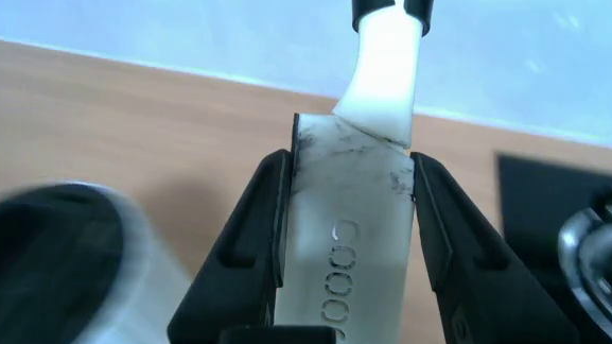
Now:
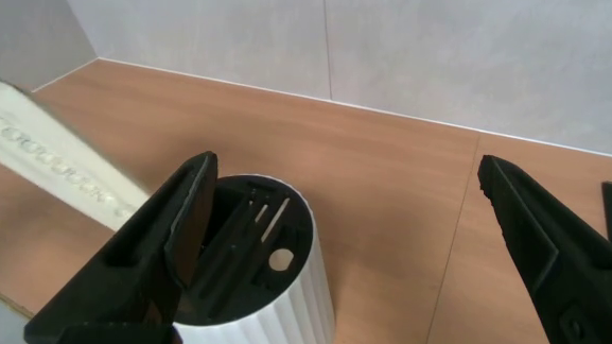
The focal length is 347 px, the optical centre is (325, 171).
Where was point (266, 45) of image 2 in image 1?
[139, 12]
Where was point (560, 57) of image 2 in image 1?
[452, 28]
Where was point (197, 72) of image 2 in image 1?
[62, 46]
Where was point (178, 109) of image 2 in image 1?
[37, 92]
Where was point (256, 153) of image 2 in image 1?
[133, 143]
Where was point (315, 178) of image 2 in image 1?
[203, 169]
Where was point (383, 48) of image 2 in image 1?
[272, 16]
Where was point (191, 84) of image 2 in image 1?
[55, 60]
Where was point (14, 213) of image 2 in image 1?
out of view
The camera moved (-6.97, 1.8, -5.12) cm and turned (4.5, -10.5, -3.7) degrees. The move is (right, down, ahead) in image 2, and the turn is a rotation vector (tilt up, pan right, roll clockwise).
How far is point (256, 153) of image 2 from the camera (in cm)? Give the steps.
Match in image 1: (133, 143)
Lens distortion: small
With the camera's turn undone = (133, 143) rotated by (-4.5, 10.5, 3.7) degrees = (211, 162)
Disparity in x = 211 - 256 = -45 px
Pixels from centre = 211 - 325 = -114 px
Depth = (focal length × move right - pixels from centre × move ahead) / disparity = (347 × (-6.97) - (-114) × (-5.12)) / (-45) = (-2418.59 - 583.68) / (-45) = -3002.27 / (-45) = 66.7 cm
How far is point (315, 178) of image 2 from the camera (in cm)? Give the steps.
Match in image 1: (203, 169)
Lens distortion: small
With the camera's turn undone = (203, 169) rotated by (-4.5, 10.5, 3.7) degrees = (270, 190)
Disparity in x = 270 - 315 = -45 px
Pixels from centre = 270 - 325 = -55 px
Depth = (focal length × move right - pixels from centre × move ahead) / disparity = (347 × (-6.97) - (-55) × (-5.12)) / (-45) = (-2418.59 - 281.6) / (-45) = -2700.19 / (-45) = 60.0 cm
